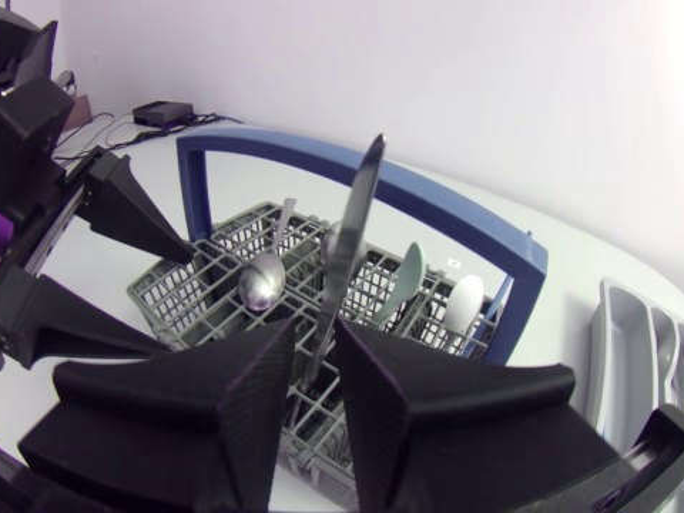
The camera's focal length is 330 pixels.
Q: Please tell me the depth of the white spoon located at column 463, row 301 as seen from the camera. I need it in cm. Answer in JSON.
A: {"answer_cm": 17.5}
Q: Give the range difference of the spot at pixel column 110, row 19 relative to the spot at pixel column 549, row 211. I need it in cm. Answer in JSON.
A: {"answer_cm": 33.9}
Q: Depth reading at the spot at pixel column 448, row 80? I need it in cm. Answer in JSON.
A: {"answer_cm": 52.7}
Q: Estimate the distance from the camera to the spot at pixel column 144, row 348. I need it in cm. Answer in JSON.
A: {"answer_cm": 12.8}
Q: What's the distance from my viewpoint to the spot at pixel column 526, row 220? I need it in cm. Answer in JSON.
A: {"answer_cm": 52.2}
